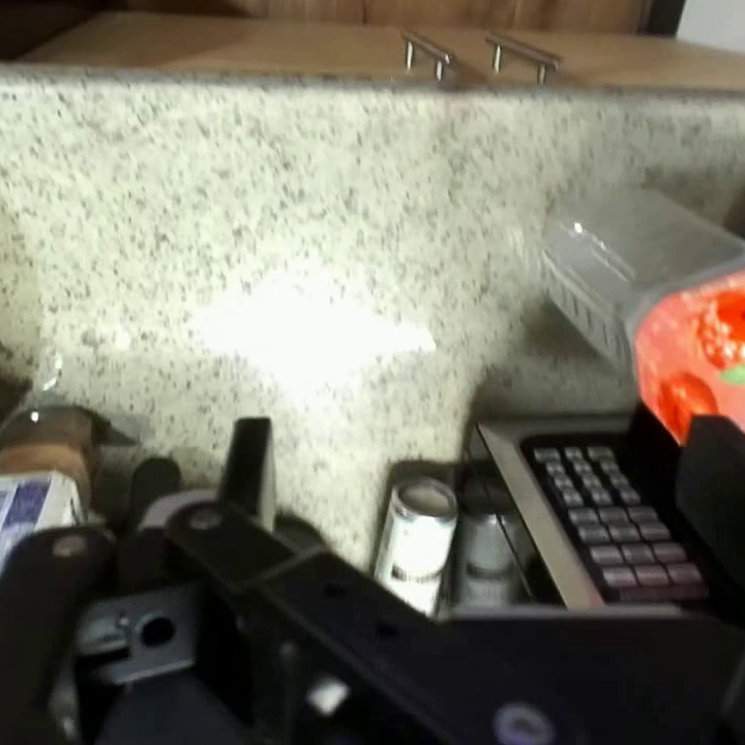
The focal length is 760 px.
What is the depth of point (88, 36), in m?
0.838
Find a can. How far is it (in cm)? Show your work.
Pixel: (416, 529)
Edge pixels: (382, 535), (449, 551)
Size in the image = sqrt((449 - 382)^2 + (551 - 535)^2) = 69 px
True size: about 5.5 cm
Depth = focal length * true size / size in the image = 760 * 5.5 / 69 = 60.6 cm
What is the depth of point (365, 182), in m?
0.472
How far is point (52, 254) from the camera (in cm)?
46.7
